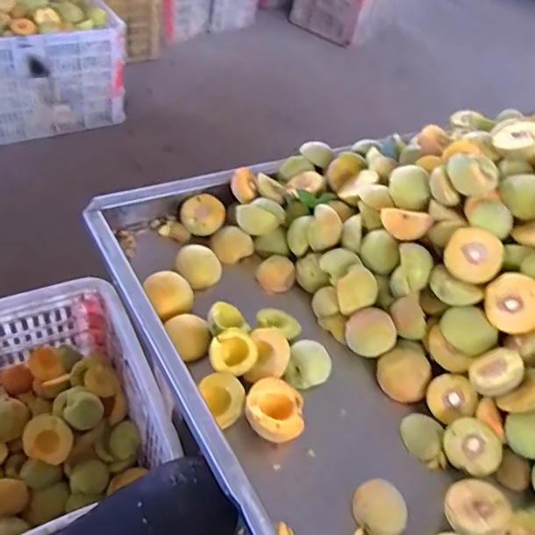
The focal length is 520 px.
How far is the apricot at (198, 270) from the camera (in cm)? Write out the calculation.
Edges: (175, 267), (222, 267)
Physical size ≈ 6.3 cm
Apparent size = 222 - 175 = 47 px
Depth = focal length · physical size / apparent size = 520 · 6.3 / 47 = 69.7 cm
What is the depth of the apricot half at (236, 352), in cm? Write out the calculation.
Edges: (208, 352), (258, 352)
Physical size ≈ 5.6 cm
Apparent size = 258 - 208 = 50 px
Depth = focal length · physical size / apparent size = 520 · 5.6 / 50 = 58.2 cm
